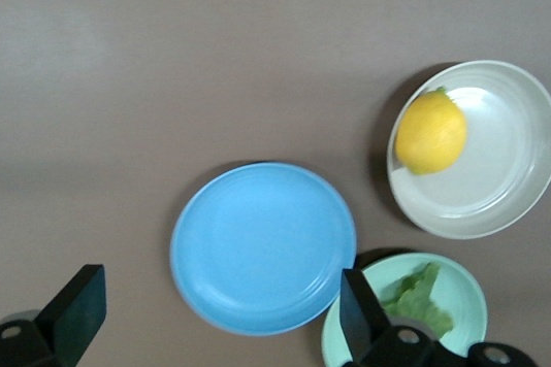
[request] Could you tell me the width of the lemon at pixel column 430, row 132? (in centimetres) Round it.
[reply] Looks like 8 cm.
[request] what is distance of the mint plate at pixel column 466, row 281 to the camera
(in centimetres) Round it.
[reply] It's roughly 46 cm from the lens.
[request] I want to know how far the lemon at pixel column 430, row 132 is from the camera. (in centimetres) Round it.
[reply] About 38 cm from the camera.
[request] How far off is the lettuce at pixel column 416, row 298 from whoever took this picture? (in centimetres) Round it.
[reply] Around 46 cm.
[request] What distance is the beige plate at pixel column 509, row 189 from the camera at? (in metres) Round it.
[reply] Estimated at 0.45 m.
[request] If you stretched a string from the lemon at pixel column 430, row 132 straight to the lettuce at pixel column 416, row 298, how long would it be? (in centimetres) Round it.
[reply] Best guess: 20 cm.
